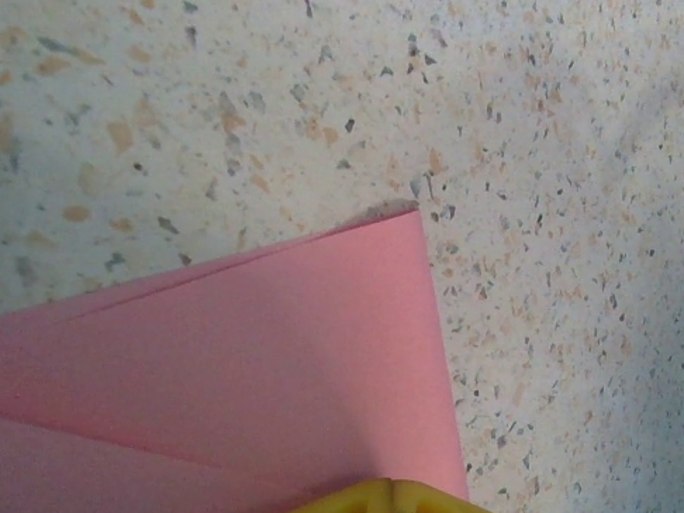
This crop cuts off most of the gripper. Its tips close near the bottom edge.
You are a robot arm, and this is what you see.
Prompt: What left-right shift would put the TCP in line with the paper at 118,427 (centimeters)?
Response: left: 3.2 cm

